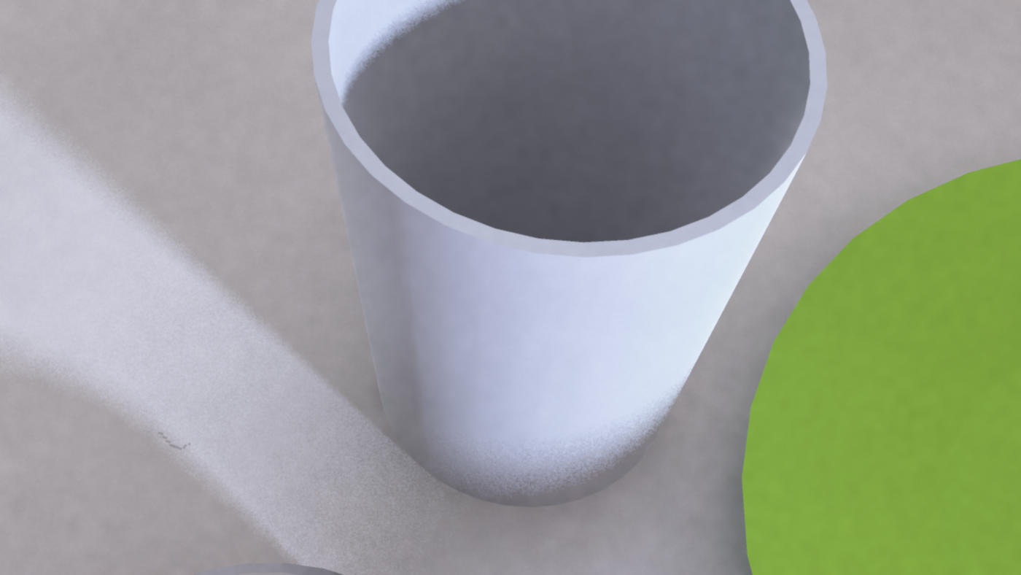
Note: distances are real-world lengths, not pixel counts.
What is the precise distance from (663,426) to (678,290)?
95 mm

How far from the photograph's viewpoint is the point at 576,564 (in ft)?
1.384

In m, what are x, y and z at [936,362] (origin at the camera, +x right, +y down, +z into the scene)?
(0.093, 0.016, 0.446)

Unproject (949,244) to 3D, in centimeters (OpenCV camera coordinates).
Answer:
(9.9, -1.0, 45.9)

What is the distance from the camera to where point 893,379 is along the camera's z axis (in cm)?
44.1

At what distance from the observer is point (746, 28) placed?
1.256 ft

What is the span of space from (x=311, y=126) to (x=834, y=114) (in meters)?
0.127

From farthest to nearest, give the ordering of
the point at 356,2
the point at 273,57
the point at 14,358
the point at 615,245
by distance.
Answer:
the point at 273,57 > the point at 14,358 > the point at 356,2 > the point at 615,245

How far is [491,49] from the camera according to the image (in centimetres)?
41.0

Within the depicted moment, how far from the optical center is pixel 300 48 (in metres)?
0.497

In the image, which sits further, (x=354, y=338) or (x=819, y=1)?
(x=819, y=1)

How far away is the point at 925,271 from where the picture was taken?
45.5cm

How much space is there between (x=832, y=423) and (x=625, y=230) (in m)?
0.061

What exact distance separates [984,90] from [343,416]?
0.603ft

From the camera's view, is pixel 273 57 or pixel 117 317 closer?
pixel 117 317

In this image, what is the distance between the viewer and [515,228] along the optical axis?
45.1 cm

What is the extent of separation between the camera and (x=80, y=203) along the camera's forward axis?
18.32 inches

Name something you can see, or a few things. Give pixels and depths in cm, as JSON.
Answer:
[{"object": "cup", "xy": [561, 157], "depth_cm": 43.5}]
